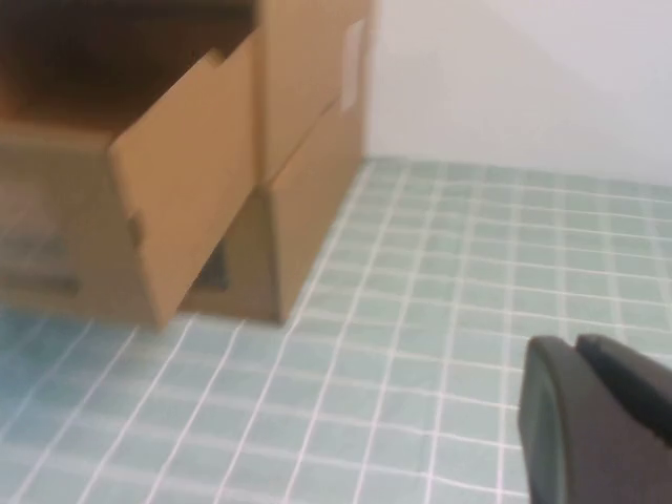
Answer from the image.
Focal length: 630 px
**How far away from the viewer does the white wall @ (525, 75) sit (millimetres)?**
Depth: 737 mm.

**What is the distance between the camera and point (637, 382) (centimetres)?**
Close to 9.1 cm.

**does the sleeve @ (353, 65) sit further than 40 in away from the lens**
No

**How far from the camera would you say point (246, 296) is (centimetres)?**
Somewhere near 57.4 cm.

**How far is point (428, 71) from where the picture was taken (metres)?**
Point (428, 71) sits about 0.764 m away.

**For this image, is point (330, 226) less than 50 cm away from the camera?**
No

